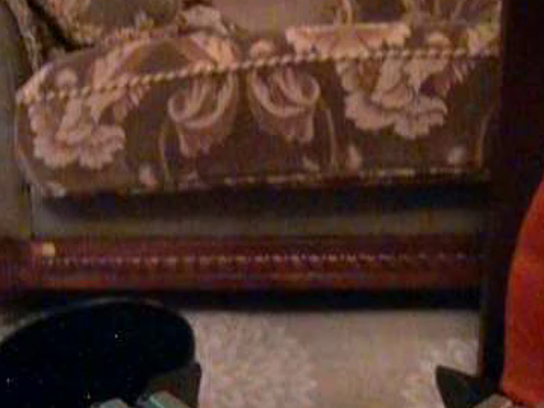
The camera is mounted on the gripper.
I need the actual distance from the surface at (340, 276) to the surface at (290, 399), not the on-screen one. 238 mm
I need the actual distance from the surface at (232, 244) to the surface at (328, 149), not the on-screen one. 280 mm
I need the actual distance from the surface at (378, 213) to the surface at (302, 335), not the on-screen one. 255 mm
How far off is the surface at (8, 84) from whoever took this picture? 1035 mm
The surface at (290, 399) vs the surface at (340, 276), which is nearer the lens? The surface at (290, 399)
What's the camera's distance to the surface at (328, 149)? 907 mm
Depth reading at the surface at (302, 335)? 1054 mm
